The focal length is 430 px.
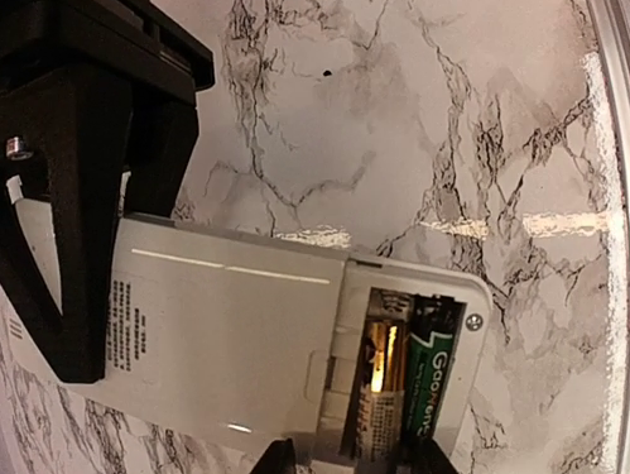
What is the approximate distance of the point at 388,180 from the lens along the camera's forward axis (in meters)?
0.221

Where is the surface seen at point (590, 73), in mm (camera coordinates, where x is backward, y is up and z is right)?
(-173, 83, 137)

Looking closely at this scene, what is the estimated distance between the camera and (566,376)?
0.182 metres

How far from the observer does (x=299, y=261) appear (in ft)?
0.300

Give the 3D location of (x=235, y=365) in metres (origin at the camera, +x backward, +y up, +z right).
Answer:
(-0.096, -0.030, -0.019)

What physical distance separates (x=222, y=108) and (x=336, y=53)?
8.3cm

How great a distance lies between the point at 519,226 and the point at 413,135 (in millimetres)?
72

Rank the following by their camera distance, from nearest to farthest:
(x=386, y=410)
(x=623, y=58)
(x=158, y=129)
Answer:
(x=386, y=410) → (x=158, y=129) → (x=623, y=58)

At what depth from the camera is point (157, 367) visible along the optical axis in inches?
3.93

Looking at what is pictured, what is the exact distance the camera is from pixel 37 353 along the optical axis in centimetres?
10.8

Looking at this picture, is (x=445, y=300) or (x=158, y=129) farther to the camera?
(x=158, y=129)

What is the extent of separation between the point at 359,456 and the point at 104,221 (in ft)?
0.264

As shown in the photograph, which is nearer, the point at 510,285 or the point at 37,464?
the point at 510,285

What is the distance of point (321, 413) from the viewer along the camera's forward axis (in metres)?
0.095

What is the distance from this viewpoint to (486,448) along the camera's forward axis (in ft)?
0.656

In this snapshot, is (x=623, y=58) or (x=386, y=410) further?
(x=623, y=58)

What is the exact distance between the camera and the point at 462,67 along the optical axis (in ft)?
0.661

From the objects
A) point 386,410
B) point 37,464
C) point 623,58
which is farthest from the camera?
point 37,464

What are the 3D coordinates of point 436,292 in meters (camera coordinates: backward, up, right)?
(-0.089, -0.012, 0.026)

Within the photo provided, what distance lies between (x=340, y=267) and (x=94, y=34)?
0.241 ft

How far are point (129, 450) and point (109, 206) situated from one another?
1.073ft

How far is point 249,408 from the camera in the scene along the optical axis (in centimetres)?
9.7

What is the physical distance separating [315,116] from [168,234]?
0.528 feet
